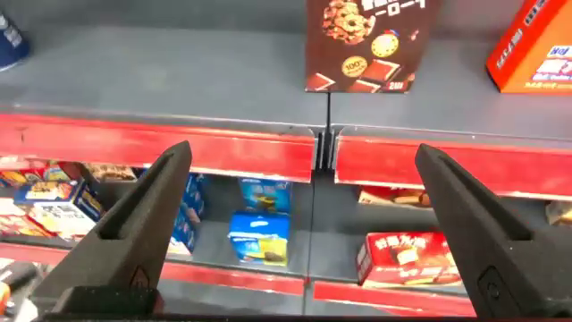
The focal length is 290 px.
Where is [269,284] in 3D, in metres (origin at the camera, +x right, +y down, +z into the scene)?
(-0.029, 0.243, 0.572)

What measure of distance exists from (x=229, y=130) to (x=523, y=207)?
2.170 ft

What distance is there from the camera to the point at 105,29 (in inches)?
13.48

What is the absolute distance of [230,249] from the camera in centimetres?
58.8

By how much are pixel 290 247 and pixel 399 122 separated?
421mm

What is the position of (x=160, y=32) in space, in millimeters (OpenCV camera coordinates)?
(-141, -146, 333)

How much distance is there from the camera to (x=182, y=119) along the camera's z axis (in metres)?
0.250

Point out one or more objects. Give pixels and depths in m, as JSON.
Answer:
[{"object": "brown cookie box", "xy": [362, 45], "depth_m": 0.218}]

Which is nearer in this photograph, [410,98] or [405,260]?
[410,98]

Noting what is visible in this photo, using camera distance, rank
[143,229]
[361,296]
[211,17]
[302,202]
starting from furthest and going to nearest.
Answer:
1. [302,202]
2. [361,296]
3. [211,17]
4. [143,229]

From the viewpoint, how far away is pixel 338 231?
1.979 ft

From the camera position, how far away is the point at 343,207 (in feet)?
2.075

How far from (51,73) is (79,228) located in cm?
38.0

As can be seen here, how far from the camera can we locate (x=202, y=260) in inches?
22.80

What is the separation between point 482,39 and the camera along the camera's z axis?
29.3cm

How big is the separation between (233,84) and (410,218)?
0.496 m

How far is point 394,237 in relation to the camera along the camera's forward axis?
18.72 inches
